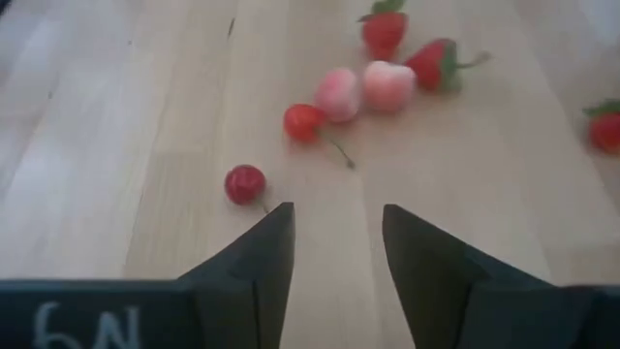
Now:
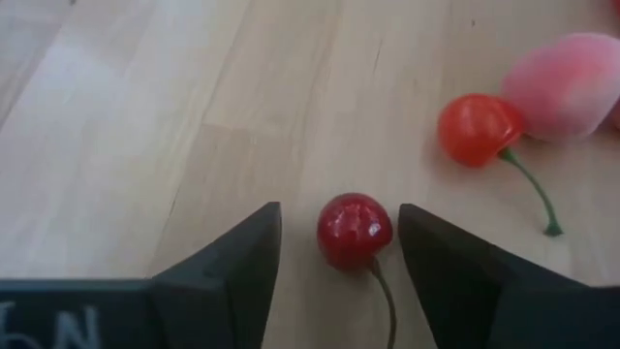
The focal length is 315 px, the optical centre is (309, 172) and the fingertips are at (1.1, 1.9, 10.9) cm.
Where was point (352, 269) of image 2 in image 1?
[244, 202]
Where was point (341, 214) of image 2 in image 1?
[235, 175]
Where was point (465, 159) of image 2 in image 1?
[300, 139]
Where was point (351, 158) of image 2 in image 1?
[242, 151]
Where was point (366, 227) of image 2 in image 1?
[250, 180]
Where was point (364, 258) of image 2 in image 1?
[250, 195]
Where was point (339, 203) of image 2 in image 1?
[234, 170]
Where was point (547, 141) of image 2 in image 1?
[338, 122]
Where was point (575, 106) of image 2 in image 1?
[337, 103]
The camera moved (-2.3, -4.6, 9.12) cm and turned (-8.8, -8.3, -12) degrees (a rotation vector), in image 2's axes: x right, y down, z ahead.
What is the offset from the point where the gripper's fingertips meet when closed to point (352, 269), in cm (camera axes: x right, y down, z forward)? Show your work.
Same point in image 1: (244, 202)
Lens distortion: small
Corrected for the turn = (244, 202) rotated by (8.8, 8.3, 12) degrees = (291, 144)
Disparity in y = 144 - 269 = -125 px
Pixels from centre = 144 - 172 = -28 px
Depth = (focal length × move down - pixels from centre × move ahead) / disparity = (315 × (-4.6) - (-28) × 9.12) / (-125) = (-1449 - (-255.36)) / (-125) = -1193.64 / (-125) = 9.5 cm
Right of the camera = (x - centre x) × depth / focal length = (352 - 309) × 9.5 / 315 = 1.3 cm
Down from the camera = (y - centre y) × depth / focal length = (269 - 172) × 9.5 / 315 = 2.9 cm
From the fingertips = (right, down, depth) - fingertips = (1.3, 2.9, 9.5) - (1.1, 1.9, 10.9) = (0.2, 1.0, -1.4) cm
Would closing now pinch that exact spot? yes
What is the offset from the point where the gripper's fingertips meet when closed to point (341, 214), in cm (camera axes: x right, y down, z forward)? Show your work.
Same point in image 1: (235, 175)
Lens distortion: small
Corrected for the turn = (235, 175) rotated by (8.8, 8.3, 12) degrees = (287, 116)
Disparity in y = 116 - 214 = -98 px
Pixels from centre = 116 - 172 = -56 px
Depth = (focal length × move down - pixels from centre × move ahead) / disparity = (315 × (-4.6) - (-56) × 9.12) / (-98) = (-1449 - (-510.72)) / (-98) = -938.28 / (-98) = 9.6 cm
Right of the camera = (x - centre x) × depth / focal length = (341 - 309) × 9.6 / 315 = 1.0 cm
Down from the camera = (y - centre y) × depth / focal length = (214 - 172) × 9.6 / 315 = 1.3 cm
From the fingertips = (right, down, depth) - fingertips = (1.0, 1.3, 9.6) - (1.1, 1.9, 10.9) = (-0.1, -0.6, -1.3) cm
Would closing now pinch that exact spot? yes
